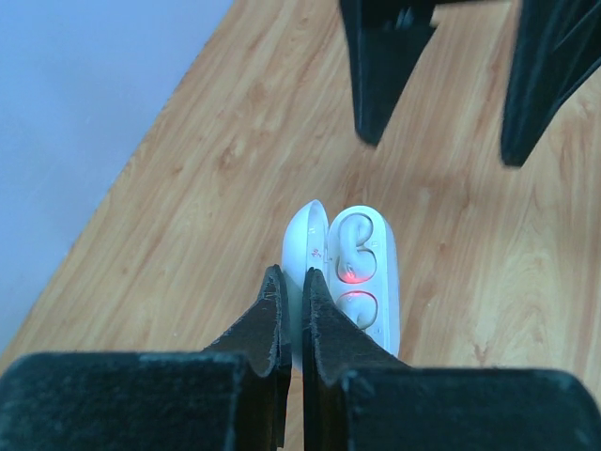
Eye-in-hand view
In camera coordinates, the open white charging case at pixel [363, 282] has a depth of 147mm.
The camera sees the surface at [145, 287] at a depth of 476mm.
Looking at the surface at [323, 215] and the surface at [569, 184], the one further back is the surface at [569, 184].
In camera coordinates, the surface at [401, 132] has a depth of 500mm.
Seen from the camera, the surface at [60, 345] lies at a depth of 465mm.
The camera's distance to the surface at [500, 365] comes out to 355mm.
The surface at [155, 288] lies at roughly 473mm from the camera.
